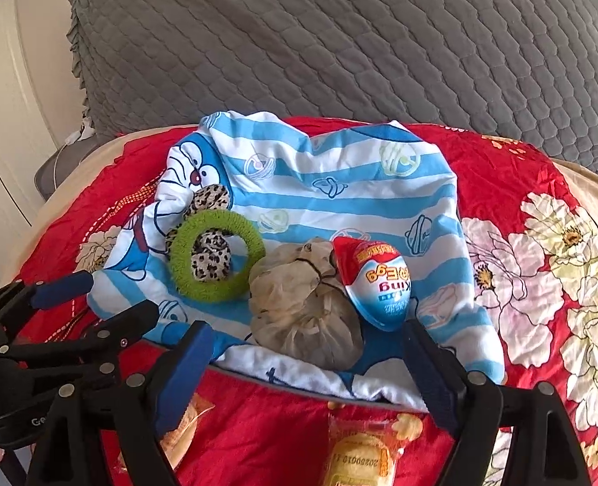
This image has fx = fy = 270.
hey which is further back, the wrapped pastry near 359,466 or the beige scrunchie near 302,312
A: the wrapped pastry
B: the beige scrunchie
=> B
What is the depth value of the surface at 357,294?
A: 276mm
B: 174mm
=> B
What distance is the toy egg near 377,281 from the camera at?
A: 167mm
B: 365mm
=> A
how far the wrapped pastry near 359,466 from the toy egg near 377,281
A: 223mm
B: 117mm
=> B
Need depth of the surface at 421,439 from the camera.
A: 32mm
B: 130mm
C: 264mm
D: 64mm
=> B
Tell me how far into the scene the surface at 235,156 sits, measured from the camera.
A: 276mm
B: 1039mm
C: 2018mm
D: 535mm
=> A
